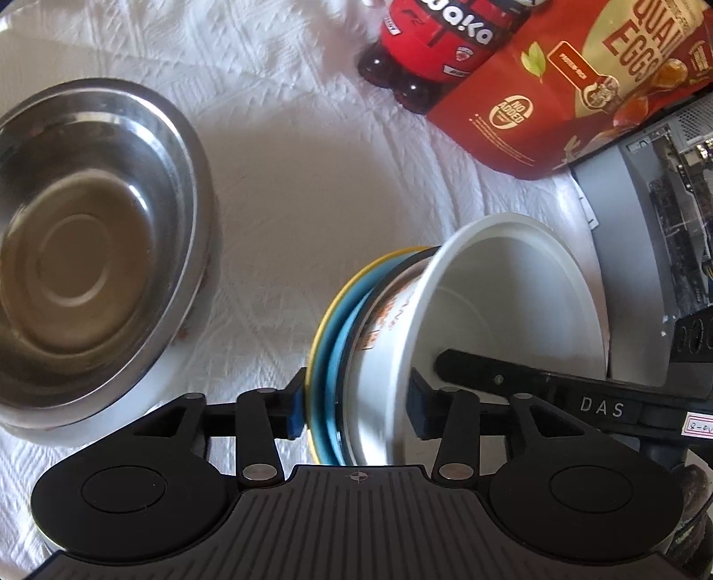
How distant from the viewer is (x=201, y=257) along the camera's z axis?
12.6 cm

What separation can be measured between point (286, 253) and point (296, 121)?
10.9 centimetres

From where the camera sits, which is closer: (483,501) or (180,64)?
(483,501)

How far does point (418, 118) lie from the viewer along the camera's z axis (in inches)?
11.59

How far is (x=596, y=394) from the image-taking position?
10.9 cm

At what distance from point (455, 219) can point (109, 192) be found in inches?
10.40

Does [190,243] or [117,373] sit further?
[190,243]

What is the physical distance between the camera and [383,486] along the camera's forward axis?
0.056 meters

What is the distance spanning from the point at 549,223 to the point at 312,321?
32.2 cm

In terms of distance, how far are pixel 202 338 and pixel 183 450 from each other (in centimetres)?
12.0

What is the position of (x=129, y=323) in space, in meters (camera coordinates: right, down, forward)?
(-0.120, 0.016, 0.146)

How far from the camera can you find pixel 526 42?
18.6cm

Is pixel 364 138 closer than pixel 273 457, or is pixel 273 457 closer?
pixel 273 457

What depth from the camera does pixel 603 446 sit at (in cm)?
5.6

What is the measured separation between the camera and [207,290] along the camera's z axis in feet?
0.583

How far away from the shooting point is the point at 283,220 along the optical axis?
20.8cm

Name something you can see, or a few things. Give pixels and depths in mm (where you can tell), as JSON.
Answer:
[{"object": "blue plate", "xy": [338, 357]}, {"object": "white bowl", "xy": [512, 312], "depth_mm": 166}, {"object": "white cloth", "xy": [311, 188], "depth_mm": 223}, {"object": "red pouch", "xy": [579, 80], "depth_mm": 184}]

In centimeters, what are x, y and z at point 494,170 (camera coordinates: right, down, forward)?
(15.3, -13.7, 33.1)
